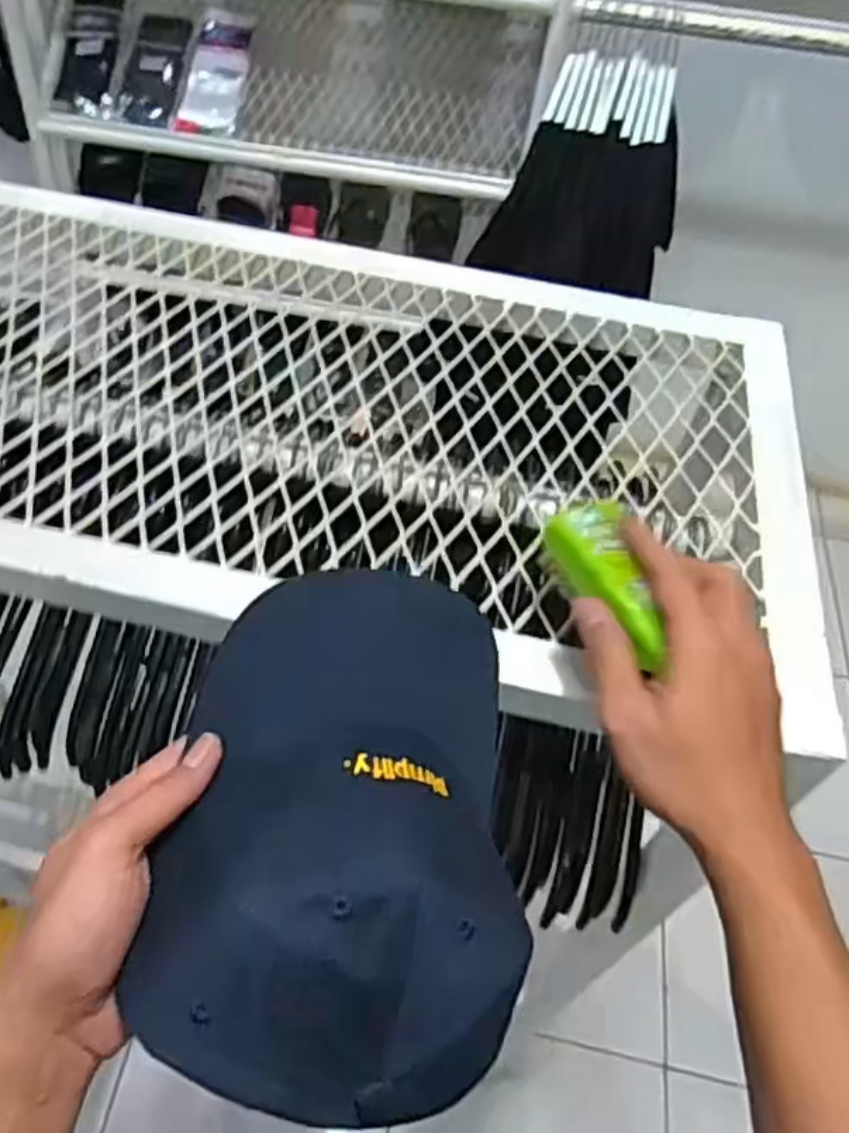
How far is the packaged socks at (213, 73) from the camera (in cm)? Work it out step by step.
Edges: (235, 13), (200, 134)
Actual span ~ 20.9 cm
Span in pixels = sqrt((235 - 200)**2 + (134 - 13)**2) = 126 px
Focal length ~ 860 px
Distance = focal length * actual span / span in pixels = 860 * 20.9 / 126 = 142.7 cm
